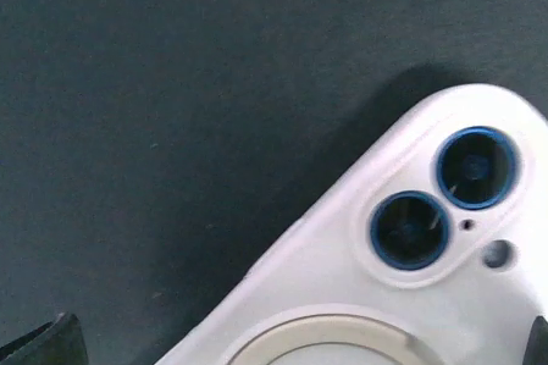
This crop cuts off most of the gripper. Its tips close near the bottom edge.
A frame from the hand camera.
**Question:** Is the phone at x=365, y=349 right of the gripper or left of it?
**Answer:** right

